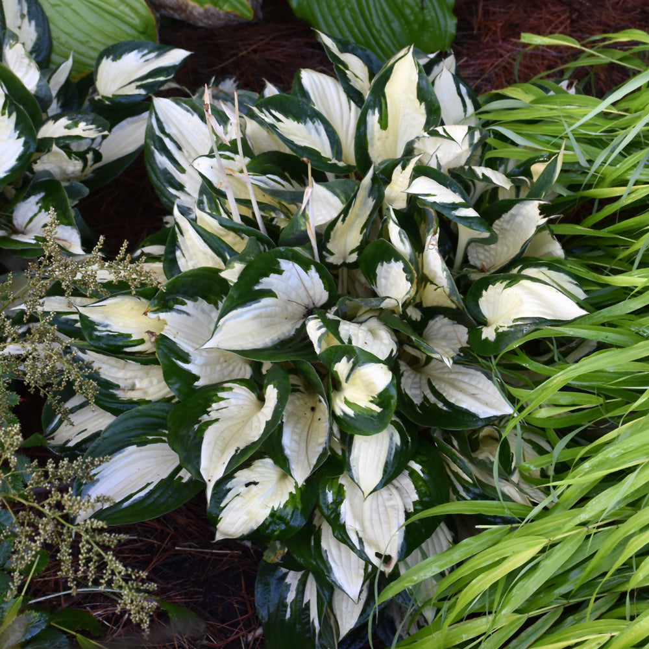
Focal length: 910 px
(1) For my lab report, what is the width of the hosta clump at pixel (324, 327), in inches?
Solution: 27.8 inches
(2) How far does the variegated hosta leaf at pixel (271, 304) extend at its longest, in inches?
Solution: 5.6 inches
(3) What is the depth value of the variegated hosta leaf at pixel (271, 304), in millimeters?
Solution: 999 millimeters
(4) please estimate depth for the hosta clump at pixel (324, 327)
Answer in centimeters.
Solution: 98.1 centimeters
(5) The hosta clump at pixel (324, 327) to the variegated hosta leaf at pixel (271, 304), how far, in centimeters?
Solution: 6.6 centimeters
